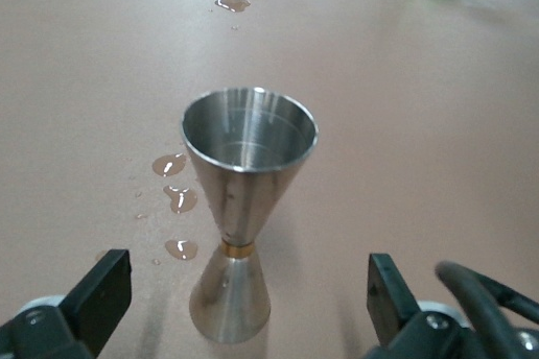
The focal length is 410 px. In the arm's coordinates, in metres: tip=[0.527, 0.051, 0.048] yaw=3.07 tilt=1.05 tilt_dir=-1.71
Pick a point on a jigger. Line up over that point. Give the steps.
Jigger: pixel (241, 210)
Going straight down, the gripper lands at: (249, 273)
Offset right in the picture: about -0.006 m
Offset up in the picture: about 0.000 m
Picture right, in the arm's axes = (cos(yaw), sin(yaw)) = (cos(3.07), sin(3.07)) = (-0.997, 0.072)
Picture up, in the arm's axes = (-sin(yaw), cos(yaw)) = (-0.072, -0.997)
Move = offset right * picture right + offset up * picture up = -0.006 * (-0.997, 0.072) + 0.000 * (-0.072, -0.997) = (0.006, 0.000) m
New position = tip + move = (0.527, 0.051) + (0.006, 0.000) = (0.533, 0.051) m
Length of the move = sqrt(0.006^2 + 0.000^2) = 0.006 m
Lined up to begin with (within 0.02 m)? 0.006 < 0.02, so yes
